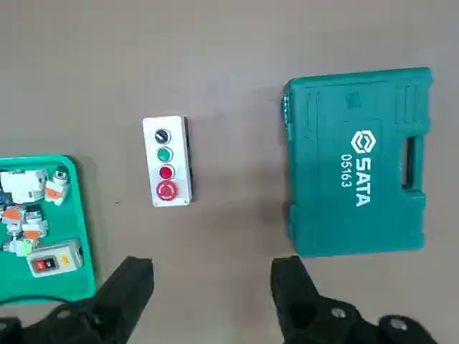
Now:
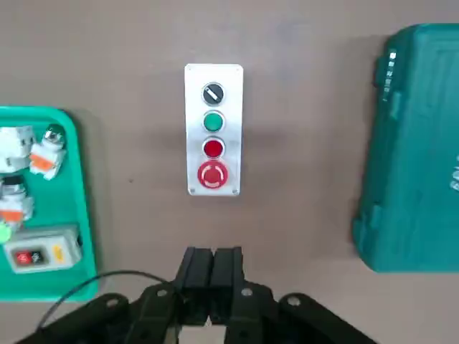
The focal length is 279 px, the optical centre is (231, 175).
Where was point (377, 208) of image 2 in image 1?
[292, 207]
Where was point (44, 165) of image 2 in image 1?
[55, 195]
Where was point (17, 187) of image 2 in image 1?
[36, 213]
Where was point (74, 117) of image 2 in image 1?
[74, 159]
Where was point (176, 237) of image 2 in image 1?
[153, 243]
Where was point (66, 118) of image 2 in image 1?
[68, 161]
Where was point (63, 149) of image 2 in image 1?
[67, 183]
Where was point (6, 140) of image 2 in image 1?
[28, 179]
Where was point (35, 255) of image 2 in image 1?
[48, 262]
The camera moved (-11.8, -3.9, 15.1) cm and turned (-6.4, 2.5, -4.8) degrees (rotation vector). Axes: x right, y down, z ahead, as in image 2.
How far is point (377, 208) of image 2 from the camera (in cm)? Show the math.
Same point in image 1: (292, 207)
Lens distortion: small
Corrected for the turn = (292, 207) rotated by (6.4, -2.5, 4.8) degrees = (277, 180)
Disparity in x = 277 - 377 = -100 px
Pixels from centre = 277 - 231 = 46 px
Depth = (focal length · move right - pixels from centre · move ahead) / disparity = (279 · (-11.8) - 46 · 15.1) / (-100) = (-3292.2 - 694.6) / (-100) = -3986.8 / (-100) = 39.9 cm
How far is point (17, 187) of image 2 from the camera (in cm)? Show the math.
Same point in image 1: (36, 213)
Lens distortion: small
Corrected for the turn = (36, 213) rotated by (6.4, -2.5, 4.8) degrees = (17, 165)
Disparity in y = 165 - 187 = -22 px
Pixels from centre = 165 - 175 = -10 px
Depth = (focal length · move down - pixels from centre · move ahead) / disparity = (279 · (-3.9) - (-10) · 15.1) / (-22) = (-1088.1 - (-151)) / (-22) = -937.1 / (-22) = 42.6 cm
